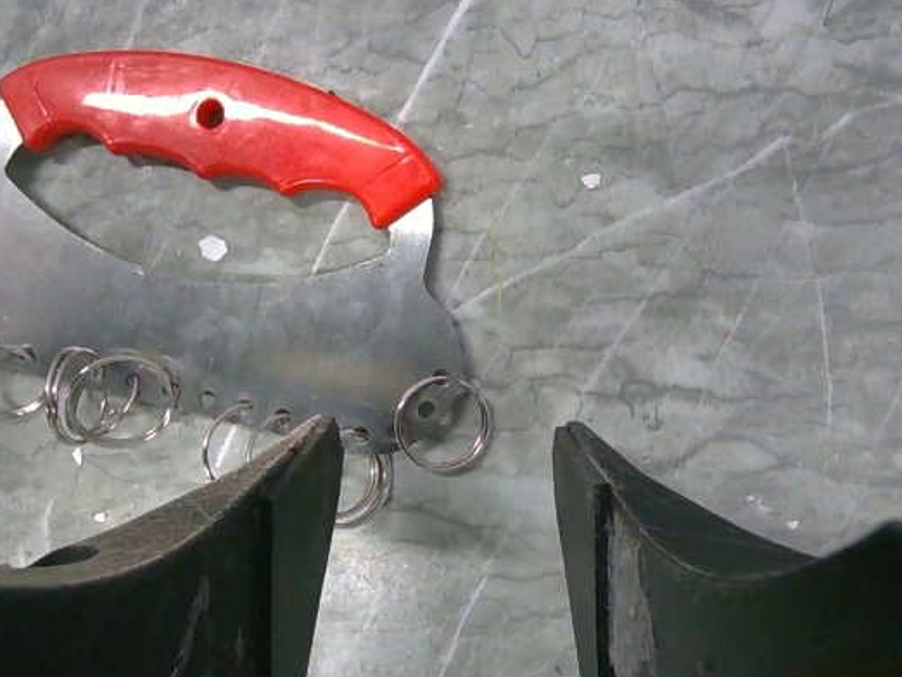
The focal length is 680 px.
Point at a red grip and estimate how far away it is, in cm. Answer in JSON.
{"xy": [215, 116], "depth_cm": 17.1}
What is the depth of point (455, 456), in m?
0.17
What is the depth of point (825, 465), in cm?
16.0
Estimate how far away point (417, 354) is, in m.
0.17
